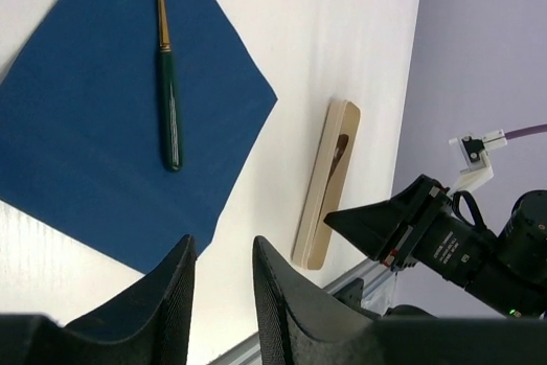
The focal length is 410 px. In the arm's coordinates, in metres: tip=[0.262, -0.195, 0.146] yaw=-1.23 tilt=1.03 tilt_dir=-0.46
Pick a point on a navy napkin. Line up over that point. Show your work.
Navy napkin: pixel (61, 143)
Where the gripper would land: (45, 192)
Gap right in the picture ≈ 0.012 m
Gap up in the picture ≈ 0.027 m
Picture right, in the arm's axes = (cos(yaw), sin(yaw)) = (cos(-1.23), sin(-1.23)) = (0.334, -0.942)
Picture up, in the arm's axes = (-sin(yaw), cos(yaw)) = (0.942, 0.334)
Move = gap right * picture right + gap up * picture up = 0.012 * (0.334, -0.942) + 0.027 * (0.942, 0.334) = (0.029, -0.002) m
New position = tip + move = (0.262, -0.195) + (0.029, -0.002) = (0.291, -0.197) m
Distance to move = sqrt(0.029^2 + (-0.002)^2) = 0.029 m
Lined up already (within 0.02 m)? 0.029 >= 0.02, so no
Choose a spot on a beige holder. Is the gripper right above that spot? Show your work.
Beige holder: pixel (342, 120)
Where the gripper would land: (45, 192)
Gap right in the picture ≈ 0.344 m
Gap up in the picture ≈ 0.025 m
Picture right, in the arm's axes = (cos(yaw), sin(yaw)) = (cos(-1.23), sin(-1.23)) = (0.334, -0.942)
Picture up, in the arm's axes = (-sin(yaw), cos(yaw)) = (0.942, 0.334)
Move = gap right * picture right + gap up * picture up = 0.344 * (0.334, -0.942) + 0.025 * (0.942, 0.334) = (0.138, -0.316) m
New position = tip + move = (0.262, -0.195) + (0.138, -0.316) = (0.400, -0.511) m
Distance to move = sqrt(0.138^2 + (-0.316)^2) = 0.345 m
Lined up (within 0.02 m)? 0.345 >= 0.02, so no
